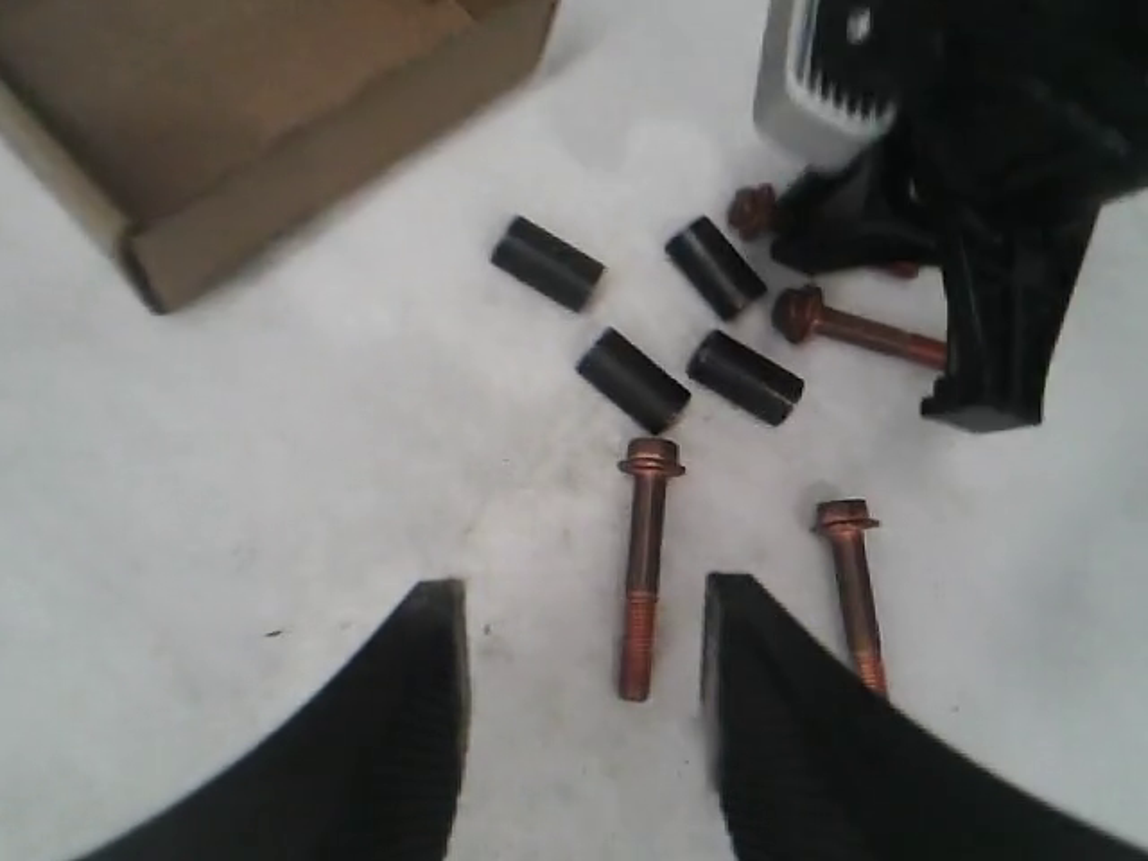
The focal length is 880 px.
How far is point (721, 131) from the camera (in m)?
0.287
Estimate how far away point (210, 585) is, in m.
0.217
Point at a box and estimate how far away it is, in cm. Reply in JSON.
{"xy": [192, 126], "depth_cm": 24.9}
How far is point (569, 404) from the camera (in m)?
0.250
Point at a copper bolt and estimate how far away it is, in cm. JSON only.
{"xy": [652, 461], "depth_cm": 24.3}
